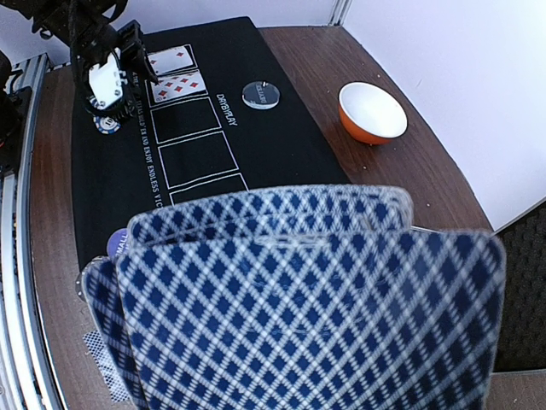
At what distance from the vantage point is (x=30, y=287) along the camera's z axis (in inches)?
9.99

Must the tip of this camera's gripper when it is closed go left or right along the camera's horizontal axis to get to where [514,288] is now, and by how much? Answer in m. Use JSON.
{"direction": "right", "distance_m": 0.319}

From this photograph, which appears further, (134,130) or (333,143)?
(333,143)

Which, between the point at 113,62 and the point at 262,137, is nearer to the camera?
the point at 113,62

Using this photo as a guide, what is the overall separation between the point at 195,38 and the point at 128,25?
0.666 feet

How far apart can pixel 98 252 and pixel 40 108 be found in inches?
12.15

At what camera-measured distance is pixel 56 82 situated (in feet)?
1.303

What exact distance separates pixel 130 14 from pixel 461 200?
2.343 ft

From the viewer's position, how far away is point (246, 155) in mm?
387

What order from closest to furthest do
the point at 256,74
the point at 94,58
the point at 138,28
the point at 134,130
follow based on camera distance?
the point at 94,58 → the point at 138,28 → the point at 134,130 → the point at 256,74

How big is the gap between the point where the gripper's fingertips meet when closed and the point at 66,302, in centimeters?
30.4

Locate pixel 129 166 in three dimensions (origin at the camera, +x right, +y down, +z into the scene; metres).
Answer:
(-0.196, -0.049, 0.349)

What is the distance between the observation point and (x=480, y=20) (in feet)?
1.128

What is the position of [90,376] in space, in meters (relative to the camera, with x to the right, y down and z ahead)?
(-0.203, 0.189, 0.231)

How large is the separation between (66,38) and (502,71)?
0.633m

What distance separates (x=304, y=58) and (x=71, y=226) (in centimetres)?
50.4

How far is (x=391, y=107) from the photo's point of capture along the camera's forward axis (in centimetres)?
43.8

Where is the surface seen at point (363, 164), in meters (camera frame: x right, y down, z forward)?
(0.134, -0.059, 0.430)

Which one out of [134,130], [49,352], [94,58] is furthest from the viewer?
[134,130]

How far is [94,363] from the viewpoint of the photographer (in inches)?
9.40

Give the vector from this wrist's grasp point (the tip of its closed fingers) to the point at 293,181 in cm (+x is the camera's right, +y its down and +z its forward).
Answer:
(2.0, -8.3, 28.6)

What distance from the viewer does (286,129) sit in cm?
42.2

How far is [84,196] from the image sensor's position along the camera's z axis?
1.035 ft

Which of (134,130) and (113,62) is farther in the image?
(134,130)

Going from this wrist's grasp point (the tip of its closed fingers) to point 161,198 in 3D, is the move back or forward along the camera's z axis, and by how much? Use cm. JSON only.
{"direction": "forward", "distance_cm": 24.6}

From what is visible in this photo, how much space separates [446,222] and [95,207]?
0.513 meters

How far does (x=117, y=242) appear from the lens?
302 mm
